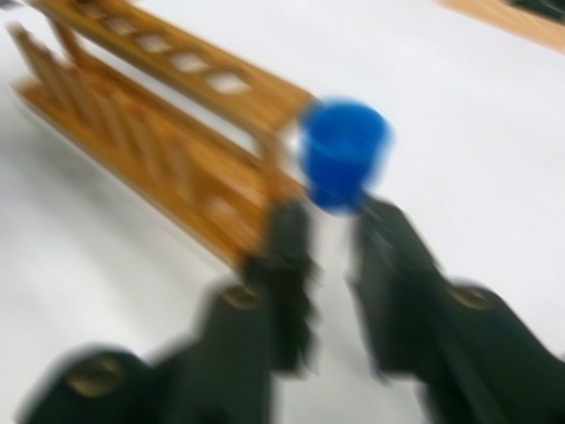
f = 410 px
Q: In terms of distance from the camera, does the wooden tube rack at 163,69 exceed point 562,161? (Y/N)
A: N.
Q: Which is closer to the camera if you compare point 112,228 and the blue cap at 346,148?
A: The blue cap at 346,148.
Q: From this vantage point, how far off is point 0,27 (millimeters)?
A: About 402 mm.
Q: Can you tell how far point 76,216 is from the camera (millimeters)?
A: About 263 mm.
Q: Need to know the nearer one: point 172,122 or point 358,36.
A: Point 172,122.
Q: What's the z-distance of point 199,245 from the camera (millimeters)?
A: About 250 mm.
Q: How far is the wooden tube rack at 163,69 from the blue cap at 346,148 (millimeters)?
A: About 175 mm.
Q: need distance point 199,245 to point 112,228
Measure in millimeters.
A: About 57 mm.
